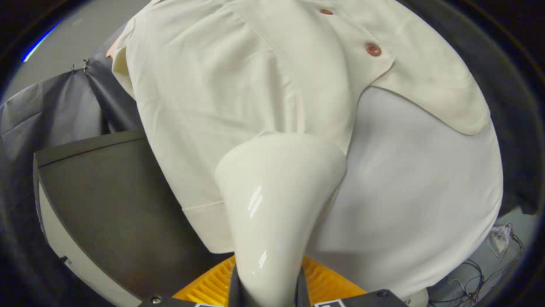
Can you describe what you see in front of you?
A cream garment with brown buttons is spread over a white surface with a rounded end, and a glossy cream object that flares outward is in front of it. To the left are a dark-topped boxy object and some dark grey fabric. Some cables are visible at the lower right.

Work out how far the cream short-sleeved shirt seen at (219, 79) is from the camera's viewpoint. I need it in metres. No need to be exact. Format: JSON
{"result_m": 0.17}

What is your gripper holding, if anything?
My gripper is holding a glossy cream object that looks like a garment steamer.

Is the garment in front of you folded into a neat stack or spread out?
Spread out

